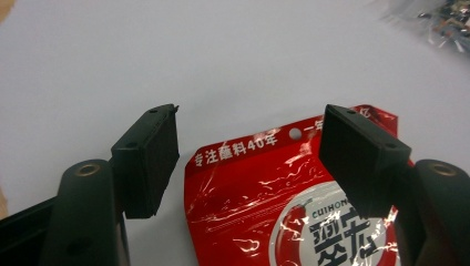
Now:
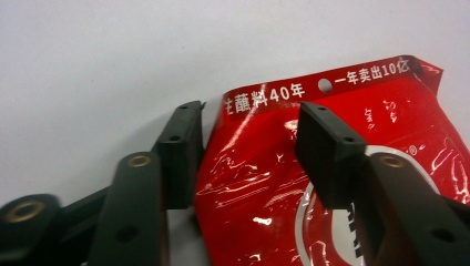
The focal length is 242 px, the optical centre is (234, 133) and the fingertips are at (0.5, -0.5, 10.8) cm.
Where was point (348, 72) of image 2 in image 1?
[316, 121]
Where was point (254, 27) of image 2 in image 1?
[247, 86]
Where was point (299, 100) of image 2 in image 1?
[272, 147]
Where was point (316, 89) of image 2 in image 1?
[287, 137]
